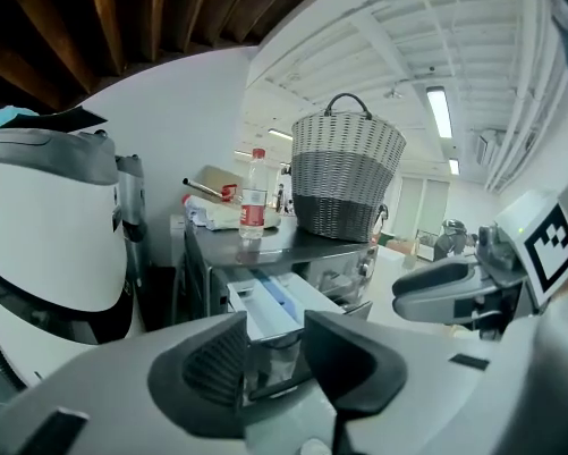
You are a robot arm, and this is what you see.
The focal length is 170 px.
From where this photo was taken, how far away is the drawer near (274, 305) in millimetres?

around 276 millimetres

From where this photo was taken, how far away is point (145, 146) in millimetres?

around 1105 millimetres

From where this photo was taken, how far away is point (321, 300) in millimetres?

around 304 millimetres

